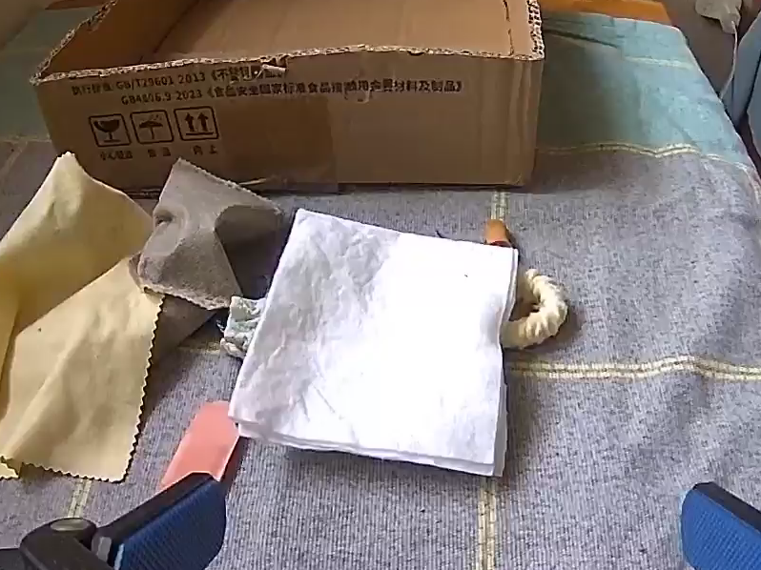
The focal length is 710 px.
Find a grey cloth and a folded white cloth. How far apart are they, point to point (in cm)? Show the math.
Grey cloth: pixel (214, 239), depth ≈ 27.9 cm
Folded white cloth: pixel (385, 335), depth ≈ 27.0 cm
Difference across the image ≈ 8.2 cm
Depth difference = 27.9 - 27.0 = 0.9 cm
Straight-line distance = √(difference across the image² + depth difference²) = √(8.2² + 0.9²) = 8.2 cm
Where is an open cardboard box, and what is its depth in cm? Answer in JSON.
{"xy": [299, 115], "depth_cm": 31.9}
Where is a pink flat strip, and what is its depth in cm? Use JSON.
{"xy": [204, 441], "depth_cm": 25.2}
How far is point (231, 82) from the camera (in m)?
0.303
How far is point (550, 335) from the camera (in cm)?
29.5
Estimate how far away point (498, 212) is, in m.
0.350
